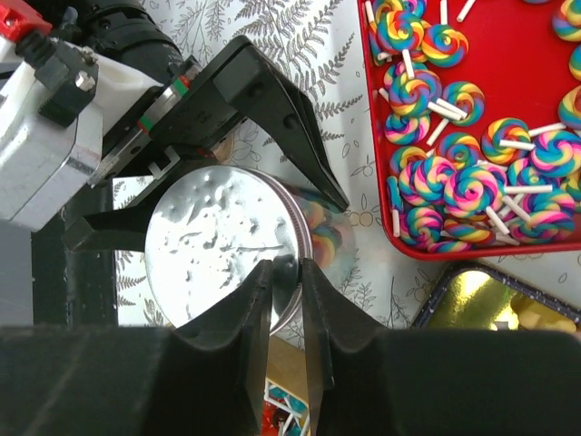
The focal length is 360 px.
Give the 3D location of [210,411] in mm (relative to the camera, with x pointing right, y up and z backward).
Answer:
(-11, -27, -50)

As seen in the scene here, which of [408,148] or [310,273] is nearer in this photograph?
[310,273]

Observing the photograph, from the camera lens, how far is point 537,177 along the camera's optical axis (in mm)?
188

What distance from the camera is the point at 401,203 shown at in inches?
8.21

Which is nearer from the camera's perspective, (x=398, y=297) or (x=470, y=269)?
(x=470, y=269)

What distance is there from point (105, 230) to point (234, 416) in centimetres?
14.5

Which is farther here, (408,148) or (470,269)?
(408,148)

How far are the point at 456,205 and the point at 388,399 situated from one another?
180 mm

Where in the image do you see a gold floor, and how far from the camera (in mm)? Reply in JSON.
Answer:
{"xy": [472, 289], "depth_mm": 197}

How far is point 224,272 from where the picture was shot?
0.161 m

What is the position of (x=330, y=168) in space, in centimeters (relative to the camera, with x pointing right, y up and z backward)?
(2.7, 3.7, -24.4)

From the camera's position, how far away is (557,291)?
0.193 meters

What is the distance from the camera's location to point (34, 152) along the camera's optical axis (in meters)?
0.104

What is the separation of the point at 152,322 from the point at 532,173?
0.298m

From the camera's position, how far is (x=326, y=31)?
24.6 centimetres

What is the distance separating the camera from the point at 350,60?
0.786 ft

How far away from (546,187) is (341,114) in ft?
0.417

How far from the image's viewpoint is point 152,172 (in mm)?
215

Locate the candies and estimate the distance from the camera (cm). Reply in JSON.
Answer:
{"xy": [472, 186], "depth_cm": 18.5}
